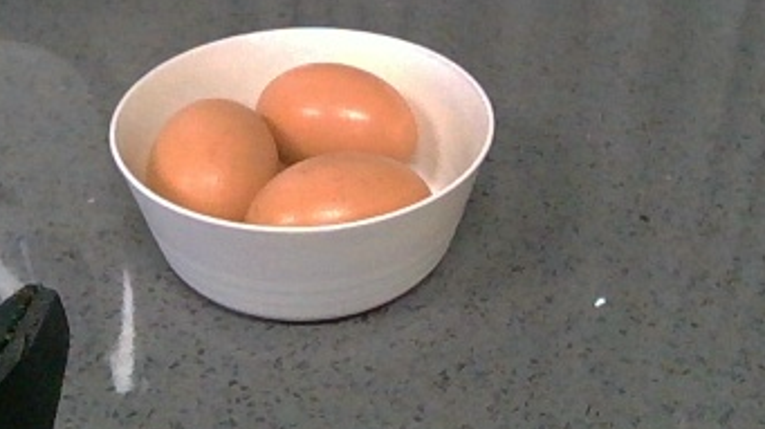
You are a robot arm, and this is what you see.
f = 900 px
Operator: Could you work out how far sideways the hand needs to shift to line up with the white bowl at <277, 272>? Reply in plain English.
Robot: The left/right displacement of the white bowl relative to the tool tip is 2.6 centimetres to the left.
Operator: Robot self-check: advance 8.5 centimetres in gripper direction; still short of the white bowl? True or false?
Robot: true
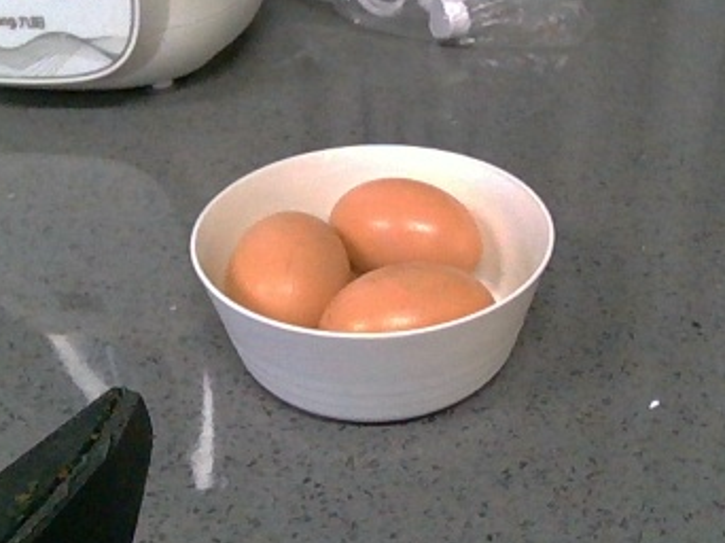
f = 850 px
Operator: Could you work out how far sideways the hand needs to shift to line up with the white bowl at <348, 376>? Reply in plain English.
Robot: The left/right displacement of the white bowl relative to the tool tip is 2.6 centimetres to the left.
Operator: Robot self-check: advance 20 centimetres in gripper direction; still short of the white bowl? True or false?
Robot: false
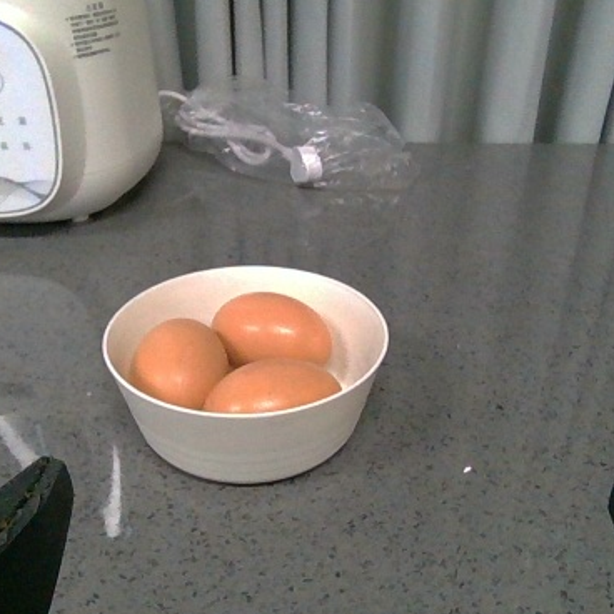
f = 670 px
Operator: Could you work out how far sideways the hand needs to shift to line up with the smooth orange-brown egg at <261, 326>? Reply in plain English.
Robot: The left/right displacement of the smooth orange-brown egg at <261, 326> relative to the tool tip is 1.5 centimetres to the left.
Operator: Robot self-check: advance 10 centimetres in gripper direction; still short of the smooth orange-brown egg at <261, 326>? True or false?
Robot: true
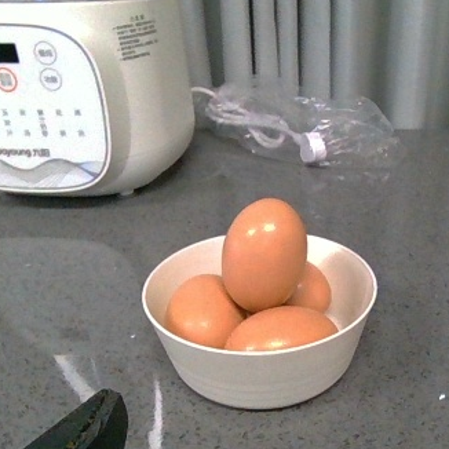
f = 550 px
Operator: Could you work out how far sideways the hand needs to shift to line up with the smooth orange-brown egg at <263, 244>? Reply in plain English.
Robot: The left/right displacement of the smooth orange-brown egg at <263, 244> relative to the tool tip is 2.3 centimetres to the left.
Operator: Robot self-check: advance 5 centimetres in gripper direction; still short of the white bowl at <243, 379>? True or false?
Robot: true
